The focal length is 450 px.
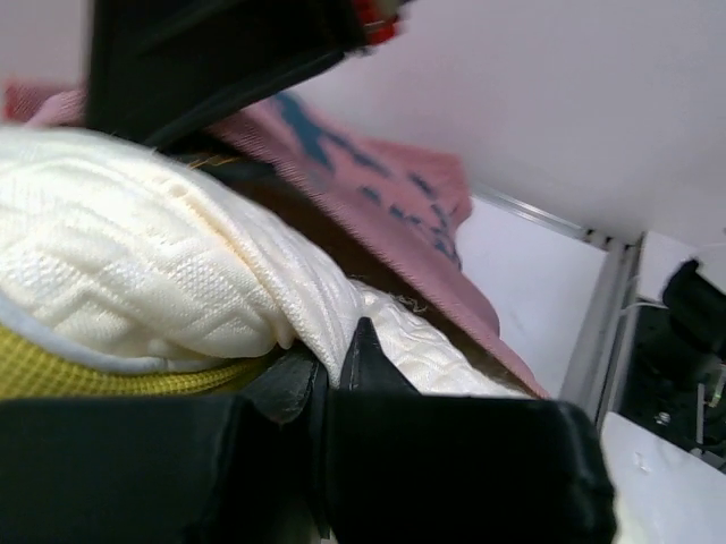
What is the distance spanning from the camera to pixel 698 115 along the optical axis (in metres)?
0.589

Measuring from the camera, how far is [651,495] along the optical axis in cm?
37.6

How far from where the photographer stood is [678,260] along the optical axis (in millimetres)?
641

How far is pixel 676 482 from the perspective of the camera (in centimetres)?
39.0

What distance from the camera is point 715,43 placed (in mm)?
545

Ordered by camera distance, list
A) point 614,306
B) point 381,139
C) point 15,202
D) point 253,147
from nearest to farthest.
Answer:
point 15,202 → point 253,147 → point 614,306 → point 381,139

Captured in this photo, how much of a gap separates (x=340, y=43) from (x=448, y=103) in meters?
0.713

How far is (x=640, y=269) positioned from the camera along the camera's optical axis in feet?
2.019

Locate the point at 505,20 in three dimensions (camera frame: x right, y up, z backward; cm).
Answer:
(21.4, 37.6, -65.3)

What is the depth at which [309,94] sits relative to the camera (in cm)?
91.0

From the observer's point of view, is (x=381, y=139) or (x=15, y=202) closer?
(x=15, y=202)

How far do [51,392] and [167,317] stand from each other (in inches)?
1.08

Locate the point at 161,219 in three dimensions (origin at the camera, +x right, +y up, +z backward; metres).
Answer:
(-0.045, 0.012, -0.099)

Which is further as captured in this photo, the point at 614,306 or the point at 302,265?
the point at 614,306

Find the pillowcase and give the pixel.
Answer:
(374, 170)

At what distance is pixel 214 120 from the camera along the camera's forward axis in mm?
120

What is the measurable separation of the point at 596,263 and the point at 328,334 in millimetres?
634

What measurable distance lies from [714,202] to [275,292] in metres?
0.756
